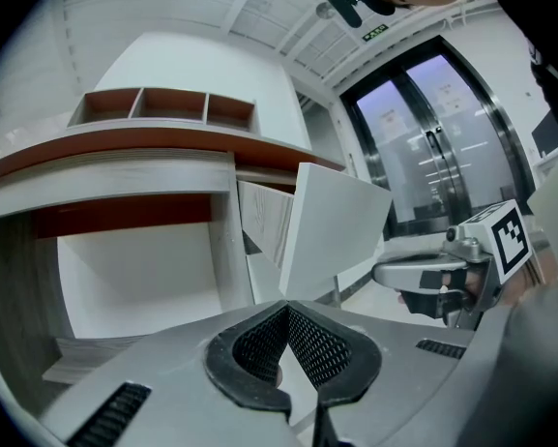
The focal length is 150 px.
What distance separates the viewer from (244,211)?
21.1 cm

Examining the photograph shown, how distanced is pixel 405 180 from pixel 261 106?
5.761 feet

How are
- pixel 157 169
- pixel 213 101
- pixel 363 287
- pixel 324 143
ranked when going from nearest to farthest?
pixel 157 169 → pixel 213 101 → pixel 363 287 → pixel 324 143

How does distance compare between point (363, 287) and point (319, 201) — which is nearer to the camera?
point (319, 201)

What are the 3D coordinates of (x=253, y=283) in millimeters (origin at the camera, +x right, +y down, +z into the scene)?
(-39, 92, 213)

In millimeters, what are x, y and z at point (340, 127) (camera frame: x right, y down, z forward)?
(795, -1267, 1626)

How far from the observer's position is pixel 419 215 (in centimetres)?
131.5

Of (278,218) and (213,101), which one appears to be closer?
(278,218)

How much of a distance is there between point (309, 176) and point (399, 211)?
203.5 cm

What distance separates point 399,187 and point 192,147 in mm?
2083

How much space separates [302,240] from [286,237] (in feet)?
0.044

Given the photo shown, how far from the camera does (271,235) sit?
0.146 meters

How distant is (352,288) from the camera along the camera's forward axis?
1013mm

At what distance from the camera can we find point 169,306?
400 millimetres

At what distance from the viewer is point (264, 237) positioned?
6.33 inches

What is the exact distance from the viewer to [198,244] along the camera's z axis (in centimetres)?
49.4

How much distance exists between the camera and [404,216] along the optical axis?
145.1 centimetres

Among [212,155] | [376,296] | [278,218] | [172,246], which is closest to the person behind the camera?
[278,218]

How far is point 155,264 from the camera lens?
404mm

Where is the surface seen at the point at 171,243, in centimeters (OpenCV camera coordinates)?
(-37.9, 6.7, 44.7)

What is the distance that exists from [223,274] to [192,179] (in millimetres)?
227

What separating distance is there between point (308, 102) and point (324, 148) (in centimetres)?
86.3

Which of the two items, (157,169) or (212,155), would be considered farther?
(212,155)
